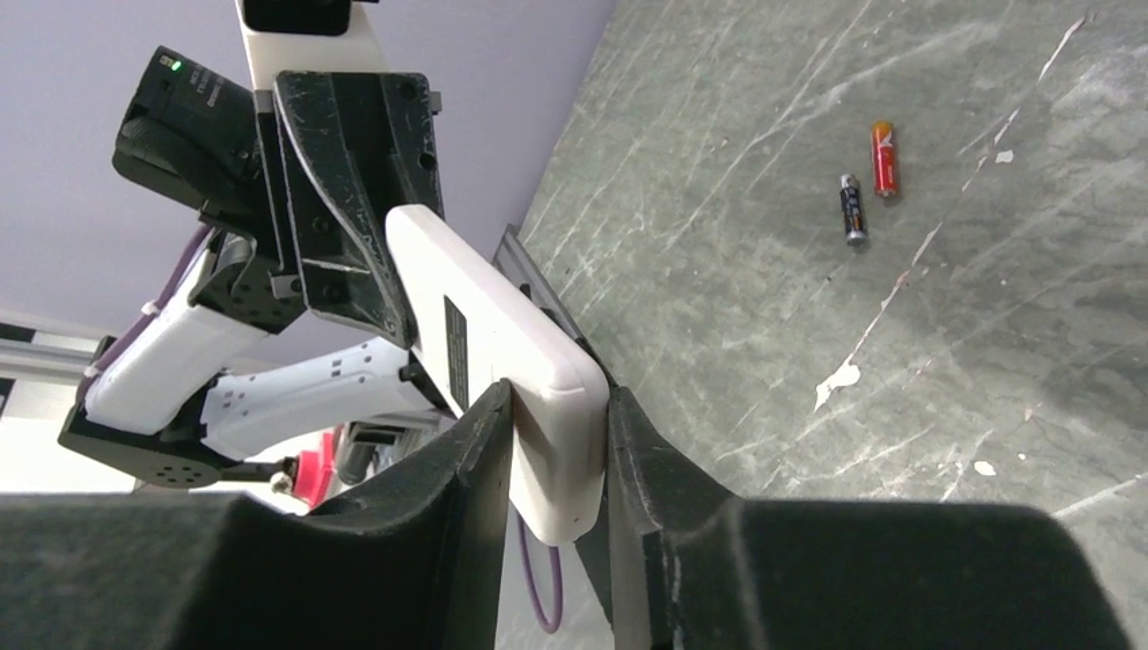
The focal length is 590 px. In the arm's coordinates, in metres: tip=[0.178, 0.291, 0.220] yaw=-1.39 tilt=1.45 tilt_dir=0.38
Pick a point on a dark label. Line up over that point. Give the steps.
Dark label: pixel (456, 321)
Going straight down, the gripper lands at: (989, 484)
Gap right in the picture ≈ -0.027 m
Gap up in the picture ≈ 0.027 m
Picture right, in the arm's axes = (cos(yaw), sin(yaw)) = (cos(-1.39), sin(-1.39)) = (0.180, -0.984)
Picture up, in the arm's axes = (-sin(yaw), cos(yaw)) = (0.984, 0.180)
Move = gap right × picture right + gap up × picture up = -0.027 × (0.180, -0.984) + 0.027 × (0.984, 0.180) = (0.022, 0.031) m
Target = tip + move = (0.178, 0.291) + (0.022, 0.031) = (0.200, 0.322) m
Length of the move = √(0.022² + 0.031²) = 0.038 m
Lined up before the move (within 0.02 m)? 0.038 ≥ 0.02, so no
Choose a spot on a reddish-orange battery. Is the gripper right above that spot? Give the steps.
Reddish-orange battery: pixel (883, 129)
Going straight down, the gripper lands at: (989, 484)
Gap right in the picture ≈ 0.007 m, ignoring height (the point only appears left of the landing spot because of the viewpoint)
Gap up in the picture ≈ 0.189 m
Picture right, in the arm's axes = (cos(yaw), sin(yaw)) = (cos(-1.39), sin(-1.39)) = (0.180, -0.984)
Picture up, in the arm's axes = (-sin(yaw), cos(yaw)) = (0.984, 0.180)
Move = gap right × picture right + gap up × picture up = 0.007 × (0.180, -0.984) + 0.189 × (0.984, 0.180) = (0.187, 0.027) m
Target = tip + move = (0.178, 0.291) + (0.187, 0.027) = (0.365, 0.318) m
Length of the move = √(0.187² + 0.027²) = 0.189 m
Lined up (within 0.02 m)? 0.189 ≥ 0.02, so no
